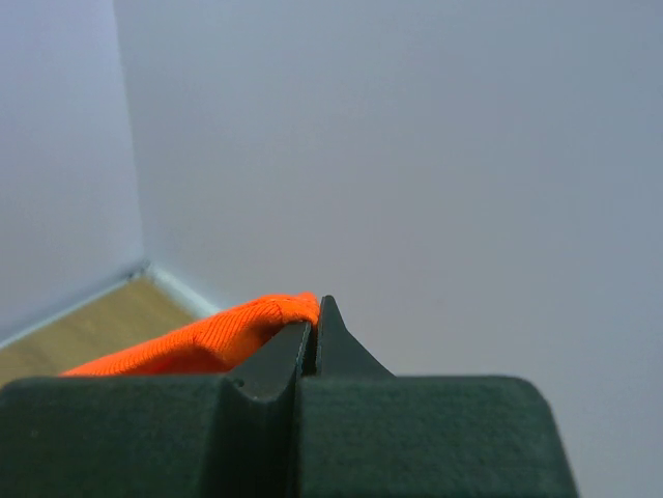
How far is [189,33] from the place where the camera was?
1.945 feet

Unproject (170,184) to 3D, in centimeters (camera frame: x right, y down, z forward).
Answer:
(-31.4, -13.0, 78.5)

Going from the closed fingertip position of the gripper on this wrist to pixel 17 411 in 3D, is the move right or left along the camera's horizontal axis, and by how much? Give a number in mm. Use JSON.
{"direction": "left", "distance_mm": 20}

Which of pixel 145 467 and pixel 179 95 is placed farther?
pixel 179 95

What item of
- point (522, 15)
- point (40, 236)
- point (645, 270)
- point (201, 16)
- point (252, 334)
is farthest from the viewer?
point (40, 236)

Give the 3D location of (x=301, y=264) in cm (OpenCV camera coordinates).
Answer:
(-5.1, 1.9, 66.6)

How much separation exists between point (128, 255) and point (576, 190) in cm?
86.9

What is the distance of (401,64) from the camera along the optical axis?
434 mm

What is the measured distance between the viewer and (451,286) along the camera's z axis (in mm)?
519

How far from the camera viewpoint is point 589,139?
365 millimetres

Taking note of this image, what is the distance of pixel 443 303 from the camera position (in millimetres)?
536

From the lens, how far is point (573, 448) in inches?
20.16

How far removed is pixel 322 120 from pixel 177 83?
0.288 metres

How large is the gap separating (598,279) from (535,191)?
11.0 centimetres

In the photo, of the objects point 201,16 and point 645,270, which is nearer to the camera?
point 645,270

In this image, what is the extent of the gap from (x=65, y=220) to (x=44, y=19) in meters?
0.334

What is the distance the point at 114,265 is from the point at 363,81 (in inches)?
27.52

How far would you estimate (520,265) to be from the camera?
45.4cm

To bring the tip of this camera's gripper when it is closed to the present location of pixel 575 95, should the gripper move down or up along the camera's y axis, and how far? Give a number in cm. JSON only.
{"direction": "up", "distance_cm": 15.7}

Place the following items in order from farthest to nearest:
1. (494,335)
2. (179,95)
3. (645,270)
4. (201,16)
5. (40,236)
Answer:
(40,236), (179,95), (201,16), (494,335), (645,270)

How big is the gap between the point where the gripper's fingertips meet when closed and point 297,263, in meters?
0.525

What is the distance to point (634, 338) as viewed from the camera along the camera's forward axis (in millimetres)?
415

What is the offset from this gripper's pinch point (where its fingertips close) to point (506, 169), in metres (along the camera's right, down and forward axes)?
(0.183, -0.104, 0.270)

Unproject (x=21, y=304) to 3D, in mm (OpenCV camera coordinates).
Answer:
(-582, 98, 754)

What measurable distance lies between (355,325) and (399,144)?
0.301m

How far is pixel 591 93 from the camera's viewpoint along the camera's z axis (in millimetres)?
350

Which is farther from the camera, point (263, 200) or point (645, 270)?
point (263, 200)
